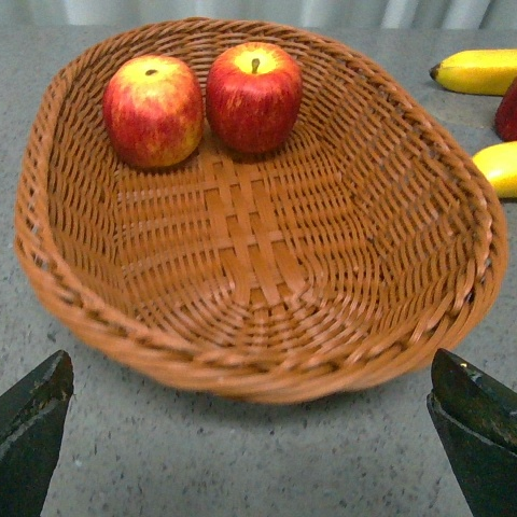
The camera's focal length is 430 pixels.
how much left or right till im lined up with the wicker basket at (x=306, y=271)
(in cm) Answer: Something like 5 cm right.
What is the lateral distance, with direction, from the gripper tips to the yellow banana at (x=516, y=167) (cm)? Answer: Roughly 20 cm right.
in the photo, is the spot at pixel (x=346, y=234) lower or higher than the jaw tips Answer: In the photo, the spot at pixel (x=346, y=234) appears higher than the jaw tips.
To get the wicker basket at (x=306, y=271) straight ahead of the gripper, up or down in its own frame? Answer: It's down.
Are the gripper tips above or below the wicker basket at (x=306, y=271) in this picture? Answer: The gripper tips appear below the wicker basket at (x=306, y=271) in the picture.
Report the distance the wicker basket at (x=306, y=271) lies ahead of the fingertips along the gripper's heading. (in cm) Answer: Approx. 13 cm.
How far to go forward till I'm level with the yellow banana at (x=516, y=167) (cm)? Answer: 21 cm.
